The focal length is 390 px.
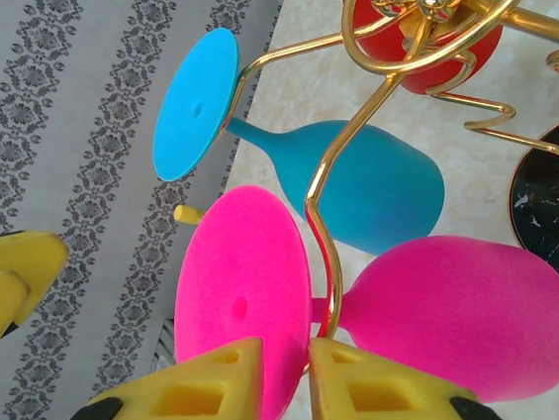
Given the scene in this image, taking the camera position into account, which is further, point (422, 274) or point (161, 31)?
point (161, 31)

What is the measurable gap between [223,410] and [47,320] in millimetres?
739

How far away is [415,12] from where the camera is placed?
0.408ft

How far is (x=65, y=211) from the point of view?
654 millimetres

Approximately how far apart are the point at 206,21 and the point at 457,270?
0.724 metres

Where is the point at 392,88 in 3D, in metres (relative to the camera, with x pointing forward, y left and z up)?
(0.119, -0.035, 0.037)

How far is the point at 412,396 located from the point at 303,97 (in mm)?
601

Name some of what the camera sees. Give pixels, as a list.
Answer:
- pink wine glass (452, 314)

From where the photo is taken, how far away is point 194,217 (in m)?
0.643

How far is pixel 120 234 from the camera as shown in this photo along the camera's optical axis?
715 mm

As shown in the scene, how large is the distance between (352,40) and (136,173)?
64.5 centimetres

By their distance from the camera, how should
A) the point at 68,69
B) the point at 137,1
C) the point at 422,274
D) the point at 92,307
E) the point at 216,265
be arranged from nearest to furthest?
the point at 216,265 < the point at 422,274 < the point at 68,69 < the point at 137,1 < the point at 92,307

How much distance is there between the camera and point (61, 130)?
2.059 feet

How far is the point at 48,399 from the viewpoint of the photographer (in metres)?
0.693

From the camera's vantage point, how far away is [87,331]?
712 mm

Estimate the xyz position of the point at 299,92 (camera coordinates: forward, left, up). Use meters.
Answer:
(0.638, -0.033, 0.192)

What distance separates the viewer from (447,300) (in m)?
0.151

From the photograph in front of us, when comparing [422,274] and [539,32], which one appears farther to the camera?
[422,274]
